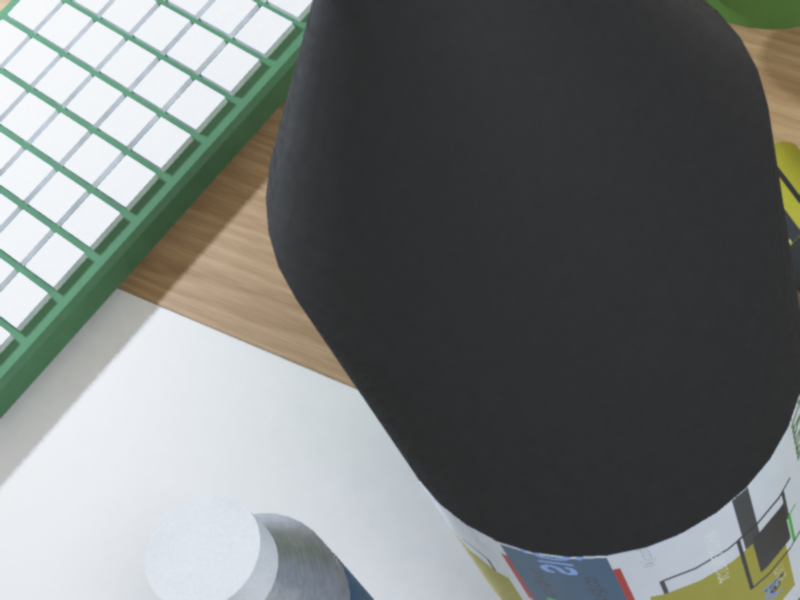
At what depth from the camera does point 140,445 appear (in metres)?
0.556

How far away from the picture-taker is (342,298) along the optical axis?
26.8cm

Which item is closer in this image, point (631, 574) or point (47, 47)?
point (631, 574)

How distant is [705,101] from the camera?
0.258m

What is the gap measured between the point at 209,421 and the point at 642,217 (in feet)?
1.058

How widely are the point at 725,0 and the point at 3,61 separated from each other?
0.275m

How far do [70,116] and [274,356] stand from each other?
0.133 meters

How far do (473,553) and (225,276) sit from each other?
9.38 inches

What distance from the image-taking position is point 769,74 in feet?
1.827

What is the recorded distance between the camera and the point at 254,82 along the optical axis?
601mm

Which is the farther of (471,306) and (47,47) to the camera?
(47,47)

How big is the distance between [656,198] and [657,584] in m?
0.117

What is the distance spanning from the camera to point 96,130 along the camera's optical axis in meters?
0.611

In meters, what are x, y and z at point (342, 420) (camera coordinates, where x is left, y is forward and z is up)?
(0.019, 0.539, -0.039)

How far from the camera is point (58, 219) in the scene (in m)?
0.591

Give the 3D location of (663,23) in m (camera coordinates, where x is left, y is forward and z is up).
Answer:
(-0.041, 0.255, 0.043)

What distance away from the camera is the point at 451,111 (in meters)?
0.237

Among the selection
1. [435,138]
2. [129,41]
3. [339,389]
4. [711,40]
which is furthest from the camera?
[129,41]

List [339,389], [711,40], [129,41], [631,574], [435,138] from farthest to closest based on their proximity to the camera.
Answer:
1. [129,41]
2. [339,389]
3. [631,574]
4. [711,40]
5. [435,138]

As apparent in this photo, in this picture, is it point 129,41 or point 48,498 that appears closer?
point 48,498

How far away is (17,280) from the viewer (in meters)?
0.582

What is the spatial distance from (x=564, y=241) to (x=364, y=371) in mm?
48

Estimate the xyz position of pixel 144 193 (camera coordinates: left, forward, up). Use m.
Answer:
(0.091, 0.589, 0.038)
